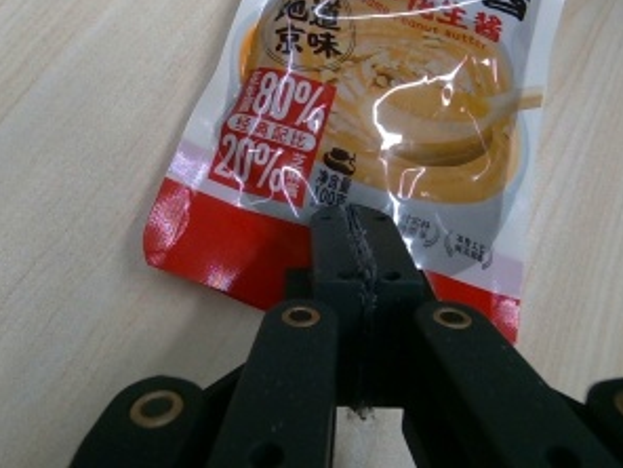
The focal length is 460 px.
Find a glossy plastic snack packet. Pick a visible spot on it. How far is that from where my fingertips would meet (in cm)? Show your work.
Where the fingertips would meet: at (346, 245), depth: about 11.4 cm
Glossy plastic snack packet: at (367, 106), depth: about 11.3 cm
Forward = object depth - fingertip depth = 11.3 - 11.4 = -0.1 cm
Right of the fingertips: about 0.5 cm
Down from the fingertips: about -3.4 cm
Total distance = sqrt(forward^2 + right^2 + down^2) = sqrt((-0.1)^2 + 0.5^2 + (-3.4)^2) = 3.4 cm
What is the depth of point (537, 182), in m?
0.134
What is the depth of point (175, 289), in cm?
10.4
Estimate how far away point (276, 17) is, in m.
0.116
